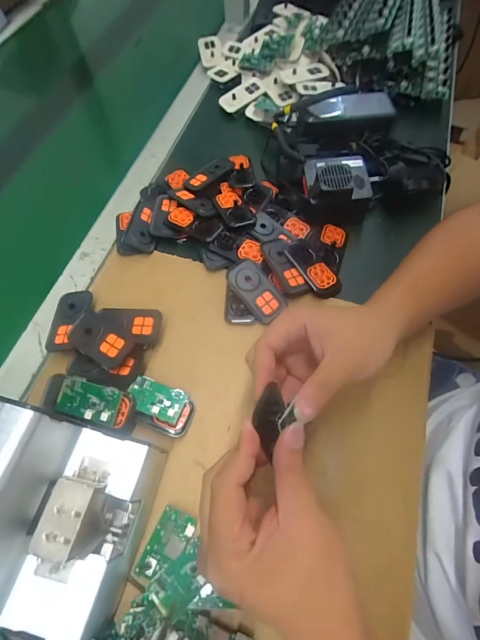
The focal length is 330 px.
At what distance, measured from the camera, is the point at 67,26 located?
814 millimetres

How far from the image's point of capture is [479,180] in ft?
4.487

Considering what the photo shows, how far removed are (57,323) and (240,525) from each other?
0.281 metres

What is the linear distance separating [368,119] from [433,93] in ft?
0.449

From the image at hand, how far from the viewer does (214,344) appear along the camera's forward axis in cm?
36.7

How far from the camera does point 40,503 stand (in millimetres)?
233

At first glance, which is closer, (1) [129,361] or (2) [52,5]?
(1) [129,361]

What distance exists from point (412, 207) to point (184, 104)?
1.293 feet

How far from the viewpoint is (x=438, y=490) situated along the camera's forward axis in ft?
1.021

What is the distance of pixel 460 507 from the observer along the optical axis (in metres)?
0.283

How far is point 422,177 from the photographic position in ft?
1.353

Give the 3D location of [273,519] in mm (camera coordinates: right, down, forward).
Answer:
(21, 125, 207)

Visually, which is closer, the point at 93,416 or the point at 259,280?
the point at 93,416

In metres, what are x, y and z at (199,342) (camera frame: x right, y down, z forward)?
(-0.045, 0.026, 0.370)

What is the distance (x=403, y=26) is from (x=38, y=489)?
75.2 centimetres

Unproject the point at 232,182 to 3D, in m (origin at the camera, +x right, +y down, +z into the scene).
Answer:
(-0.011, -0.190, 0.457)

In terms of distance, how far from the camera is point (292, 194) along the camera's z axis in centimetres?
45.0

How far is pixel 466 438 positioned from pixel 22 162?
0.971 meters

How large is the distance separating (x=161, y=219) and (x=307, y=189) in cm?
19.0

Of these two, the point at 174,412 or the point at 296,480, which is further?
the point at 174,412

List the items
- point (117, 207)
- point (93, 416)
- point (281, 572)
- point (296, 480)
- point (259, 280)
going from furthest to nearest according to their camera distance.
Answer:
1. point (117, 207)
2. point (259, 280)
3. point (93, 416)
4. point (296, 480)
5. point (281, 572)

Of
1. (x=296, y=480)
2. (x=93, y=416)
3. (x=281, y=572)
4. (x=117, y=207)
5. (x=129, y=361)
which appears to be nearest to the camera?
(x=281, y=572)

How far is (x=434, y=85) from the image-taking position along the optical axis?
49.5 cm
